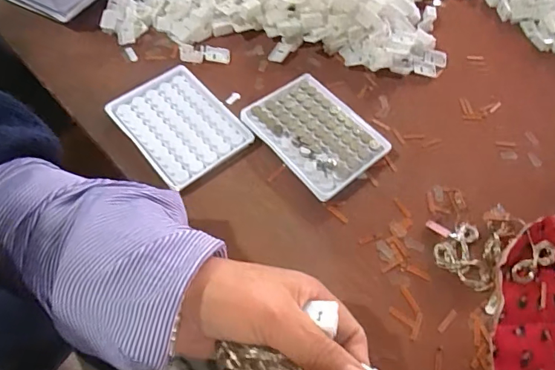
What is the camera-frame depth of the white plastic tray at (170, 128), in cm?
44.0
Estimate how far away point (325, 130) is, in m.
0.43
